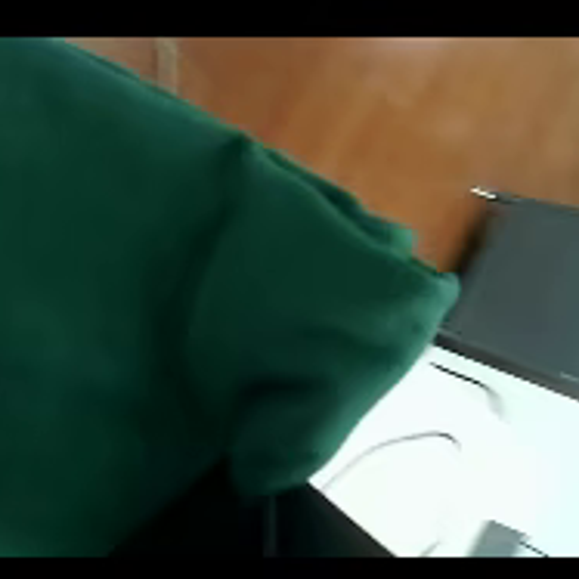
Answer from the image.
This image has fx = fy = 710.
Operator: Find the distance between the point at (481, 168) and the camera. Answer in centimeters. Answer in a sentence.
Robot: The range from the camera to the point at (481, 168) is 72.0 centimetres.
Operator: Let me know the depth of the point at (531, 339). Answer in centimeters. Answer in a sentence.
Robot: In camera coordinates, the point at (531, 339) has a depth of 79.5 centimetres.
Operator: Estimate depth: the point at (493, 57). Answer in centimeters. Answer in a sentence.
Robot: Along the camera's viewing axis, the point at (493, 57) is 68.2 centimetres out.
